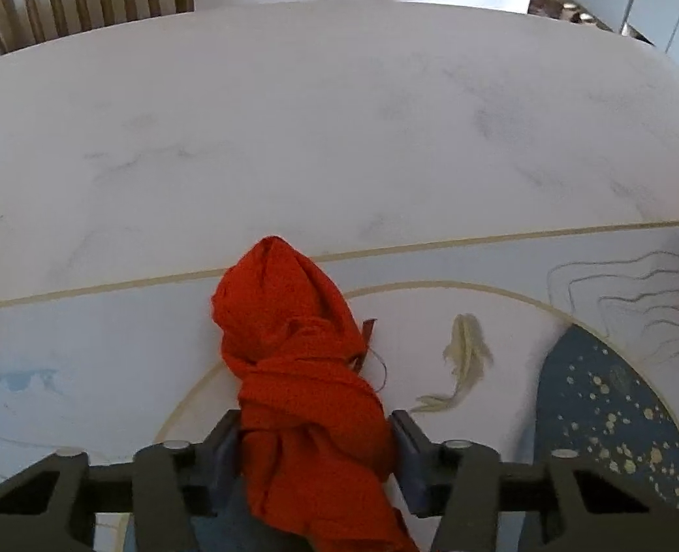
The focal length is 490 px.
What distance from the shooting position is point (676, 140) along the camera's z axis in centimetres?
32.3

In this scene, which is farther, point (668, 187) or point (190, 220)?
point (668, 187)

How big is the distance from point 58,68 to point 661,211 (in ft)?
1.550

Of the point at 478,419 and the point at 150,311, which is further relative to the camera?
the point at 150,311

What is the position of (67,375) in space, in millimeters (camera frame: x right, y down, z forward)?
(-117, 42, 183)

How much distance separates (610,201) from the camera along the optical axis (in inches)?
10.51

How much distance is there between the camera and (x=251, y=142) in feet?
0.906

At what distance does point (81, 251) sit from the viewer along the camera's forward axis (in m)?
0.223

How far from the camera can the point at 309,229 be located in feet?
0.780

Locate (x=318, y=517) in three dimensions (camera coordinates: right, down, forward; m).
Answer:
(-0.005, 0.063, 0.117)

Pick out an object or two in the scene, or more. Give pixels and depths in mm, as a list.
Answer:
- patterned table mat (615, 425): 182 mm
- crumpled red cloth (296, 340): 149 mm
- white marble table (256, 118): 290 mm

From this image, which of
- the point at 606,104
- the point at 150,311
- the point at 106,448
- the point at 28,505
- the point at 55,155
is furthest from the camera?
the point at 606,104

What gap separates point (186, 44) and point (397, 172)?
0.220 m

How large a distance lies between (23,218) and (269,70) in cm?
19.6

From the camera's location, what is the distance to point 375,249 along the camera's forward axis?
23.2 cm

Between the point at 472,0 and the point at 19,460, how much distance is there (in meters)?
1.304

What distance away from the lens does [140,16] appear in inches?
34.15

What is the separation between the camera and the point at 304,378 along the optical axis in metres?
0.136
